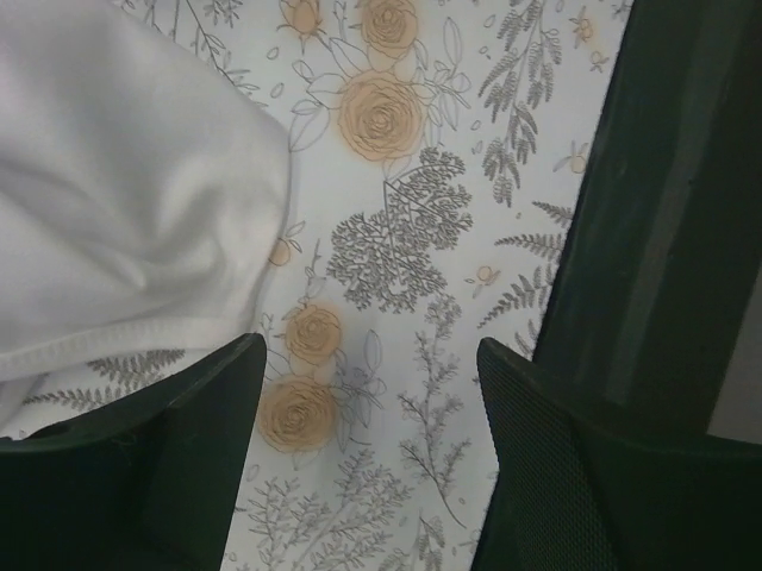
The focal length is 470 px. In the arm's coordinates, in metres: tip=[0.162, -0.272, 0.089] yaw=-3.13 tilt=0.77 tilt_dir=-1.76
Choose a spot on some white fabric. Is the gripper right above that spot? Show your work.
White fabric: at (144, 183)
Going straight down, the gripper lands at: (339, 307)
Gap right in the image ≈ -0.078 m
Gap up in the image ≈ 0.056 m
Image right, in the arm's axes = (cos(yaw), sin(yaw)) = (cos(-3.13), sin(-3.13)) = (-1.000, -0.012)
Image up, in the arm's axes = (-sin(yaw), cos(yaw)) = (0.012, -1.000)
Move = gap right × image right + gap up × image up = -0.078 × (-1.000, -0.012) + 0.056 × (0.012, -1.000) = (0.079, -0.055) m
Goal = tip + move = (0.162, -0.272) + (0.079, -0.055) = (0.241, -0.327) m
Length of the move = √(0.079² + (-0.055)²) = 0.096 m
Lined up (within 0.02 m)? 0.096 ≥ 0.02, so no
